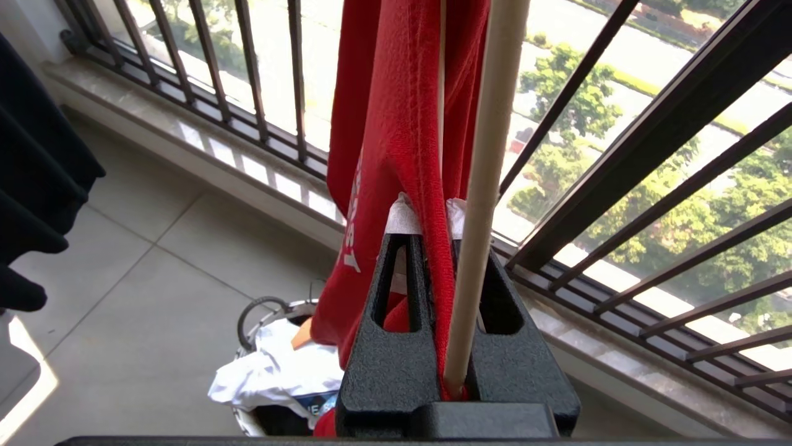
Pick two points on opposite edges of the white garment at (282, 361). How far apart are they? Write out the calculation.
Real size ≈ 16.9 cm
Opposite edges: (269, 404), (294, 325)
Size in pixels = √((294 − 269)² + (404 − 325)²) = 83 px
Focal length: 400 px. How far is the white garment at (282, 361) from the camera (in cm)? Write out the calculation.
Depth = focal length × real size / size in pixels = 400 × 16.9 / 83 = 81.4 cm
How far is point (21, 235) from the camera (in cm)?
59.7
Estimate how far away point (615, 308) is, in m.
1.00
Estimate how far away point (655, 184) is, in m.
0.70
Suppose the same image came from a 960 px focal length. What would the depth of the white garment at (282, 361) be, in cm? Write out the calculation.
Depth = focal length × real size / size in pixels = 960 × 16.9 / 83 = 195.5 cm
